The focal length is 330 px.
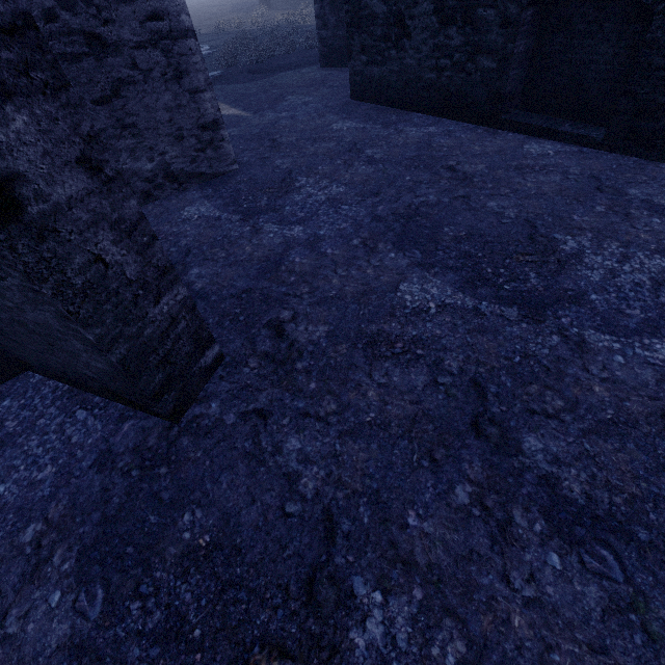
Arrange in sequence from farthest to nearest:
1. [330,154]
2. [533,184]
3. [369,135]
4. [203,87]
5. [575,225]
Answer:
[369,135], [330,154], [203,87], [533,184], [575,225]

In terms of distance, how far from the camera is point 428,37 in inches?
202

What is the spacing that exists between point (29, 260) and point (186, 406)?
1.33 m

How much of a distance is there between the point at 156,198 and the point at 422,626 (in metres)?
5.54

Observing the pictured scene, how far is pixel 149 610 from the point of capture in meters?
1.63

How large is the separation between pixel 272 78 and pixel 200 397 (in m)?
10.5

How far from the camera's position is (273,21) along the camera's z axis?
1912cm

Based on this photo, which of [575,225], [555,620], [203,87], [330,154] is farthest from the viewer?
[330,154]

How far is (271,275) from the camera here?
3.31m

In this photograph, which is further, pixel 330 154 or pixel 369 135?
pixel 369 135

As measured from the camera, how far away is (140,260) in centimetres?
177

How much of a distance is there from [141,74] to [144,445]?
437cm

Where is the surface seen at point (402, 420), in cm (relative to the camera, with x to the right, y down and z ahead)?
(45, 56, 212)

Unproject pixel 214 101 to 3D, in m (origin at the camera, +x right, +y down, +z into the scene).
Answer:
(-1.62, -3.18, 4.57)

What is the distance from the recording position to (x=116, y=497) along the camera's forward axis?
202 centimetres

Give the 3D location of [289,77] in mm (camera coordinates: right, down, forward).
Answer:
(-1207, -7138, 9305)

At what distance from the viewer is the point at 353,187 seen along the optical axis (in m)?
4.36

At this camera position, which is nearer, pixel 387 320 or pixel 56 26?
pixel 387 320

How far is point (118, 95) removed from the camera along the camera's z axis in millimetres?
3986

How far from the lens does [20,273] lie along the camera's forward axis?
135cm

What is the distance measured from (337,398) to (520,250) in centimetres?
225

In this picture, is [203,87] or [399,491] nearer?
[399,491]

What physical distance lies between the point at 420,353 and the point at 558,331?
1.02 meters
